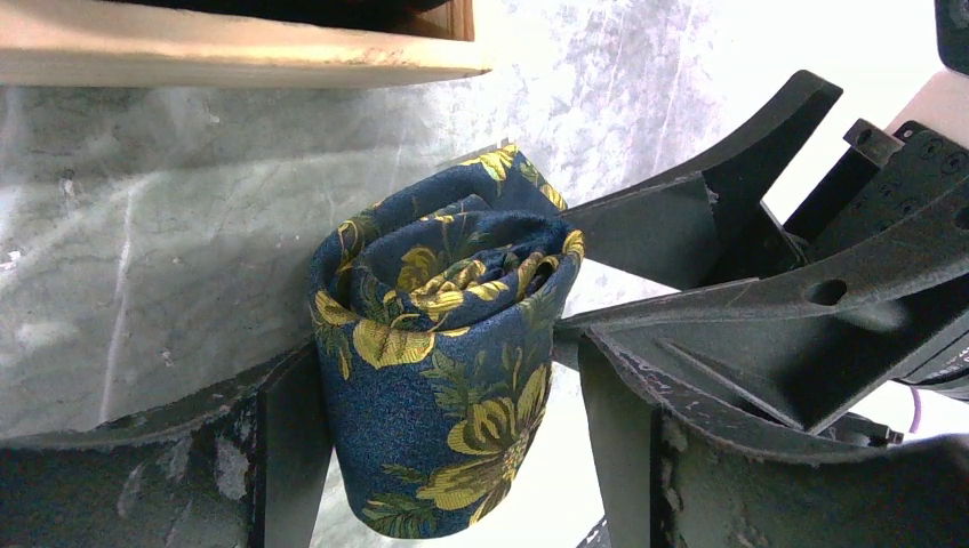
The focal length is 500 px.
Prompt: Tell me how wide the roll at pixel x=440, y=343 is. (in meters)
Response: approximately 0.054m

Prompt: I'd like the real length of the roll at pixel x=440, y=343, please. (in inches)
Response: approximately 4.0in

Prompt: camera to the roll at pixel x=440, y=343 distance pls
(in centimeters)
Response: approximately 9.8cm

